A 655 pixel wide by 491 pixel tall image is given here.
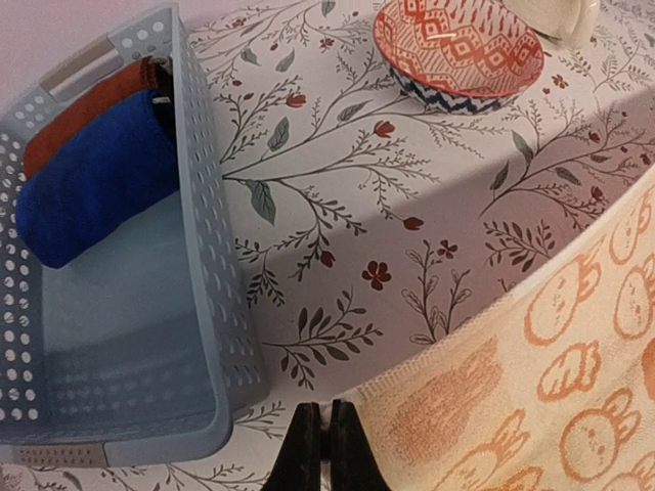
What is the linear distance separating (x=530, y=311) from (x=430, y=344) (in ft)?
0.20

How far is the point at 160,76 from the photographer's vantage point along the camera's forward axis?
0.722 feet

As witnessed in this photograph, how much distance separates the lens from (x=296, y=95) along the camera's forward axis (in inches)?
10.19

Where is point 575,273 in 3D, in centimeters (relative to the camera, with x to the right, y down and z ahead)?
(14.5, 1.9, 16.5)

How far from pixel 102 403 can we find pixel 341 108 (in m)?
0.28

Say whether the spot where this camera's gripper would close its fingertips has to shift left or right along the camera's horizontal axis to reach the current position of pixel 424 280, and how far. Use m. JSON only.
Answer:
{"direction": "right", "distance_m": 0.058}

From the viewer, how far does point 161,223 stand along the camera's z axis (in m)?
0.23

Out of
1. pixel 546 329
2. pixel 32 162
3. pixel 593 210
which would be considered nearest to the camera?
pixel 546 329

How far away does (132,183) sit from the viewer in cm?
20.4

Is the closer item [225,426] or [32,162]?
[225,426]

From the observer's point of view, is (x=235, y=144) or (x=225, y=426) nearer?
(x=225, y=426)

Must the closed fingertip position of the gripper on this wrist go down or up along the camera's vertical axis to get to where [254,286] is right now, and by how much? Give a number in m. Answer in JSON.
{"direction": "up", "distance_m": 0.023}

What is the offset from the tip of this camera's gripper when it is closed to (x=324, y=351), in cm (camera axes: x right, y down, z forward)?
(0.0, 1.1, 9.8)

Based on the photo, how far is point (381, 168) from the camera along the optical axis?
0.741 feet

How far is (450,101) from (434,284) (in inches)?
4.26

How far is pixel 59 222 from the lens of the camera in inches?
7.64

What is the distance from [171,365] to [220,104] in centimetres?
20.6

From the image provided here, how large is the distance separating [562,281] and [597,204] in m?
0.08

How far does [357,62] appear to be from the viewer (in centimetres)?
26.3

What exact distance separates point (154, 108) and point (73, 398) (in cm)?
21.8

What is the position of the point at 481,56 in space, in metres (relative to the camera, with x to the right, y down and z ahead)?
(0.123, -0.144, 0.228)

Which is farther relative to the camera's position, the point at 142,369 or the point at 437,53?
the point at 437,53

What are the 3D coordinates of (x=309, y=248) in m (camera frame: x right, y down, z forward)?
(-0.009, 0.005, 0.214)

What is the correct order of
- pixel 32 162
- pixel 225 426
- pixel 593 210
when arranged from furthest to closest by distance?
pixel 32 162 > pixel 593 210 > pixel 225 426

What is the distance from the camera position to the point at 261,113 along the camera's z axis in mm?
257

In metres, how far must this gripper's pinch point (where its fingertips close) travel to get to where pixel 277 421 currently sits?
0.10

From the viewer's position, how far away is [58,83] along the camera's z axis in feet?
0.73
